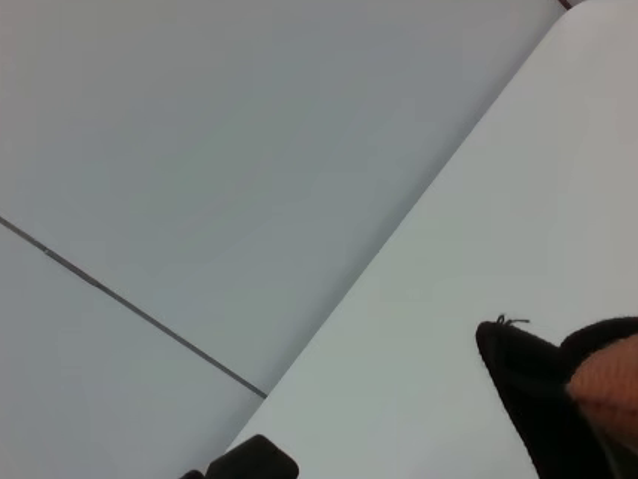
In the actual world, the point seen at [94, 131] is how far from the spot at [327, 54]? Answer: 18.3 cm
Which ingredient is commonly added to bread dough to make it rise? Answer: Yeast
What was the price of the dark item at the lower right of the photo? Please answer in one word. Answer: Unknown
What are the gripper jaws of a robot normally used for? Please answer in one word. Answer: Grasping
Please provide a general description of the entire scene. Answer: The photo shows plain, pale surfaces, with a grey area on the left meeting a whiter area along a diagonal edge. A thin dark line crosses the grey area. Dark shapes appear at the bottom, and a dark item with a loose thread and a pinkish-orange part is visible at the lower right.
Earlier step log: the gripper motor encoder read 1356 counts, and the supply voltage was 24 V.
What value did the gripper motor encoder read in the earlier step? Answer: The gripper motor encoder read 1356 counts.
